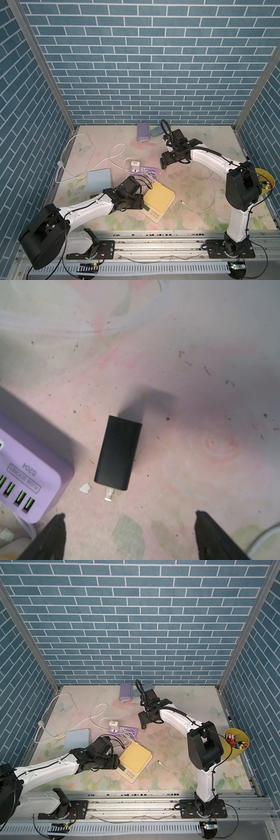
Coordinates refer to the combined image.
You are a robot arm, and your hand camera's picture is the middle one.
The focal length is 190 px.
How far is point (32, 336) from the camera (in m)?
0.206
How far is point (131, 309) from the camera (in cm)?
20.2
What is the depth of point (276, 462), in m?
0.186
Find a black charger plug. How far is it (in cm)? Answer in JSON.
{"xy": [117, 454], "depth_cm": 15.1}
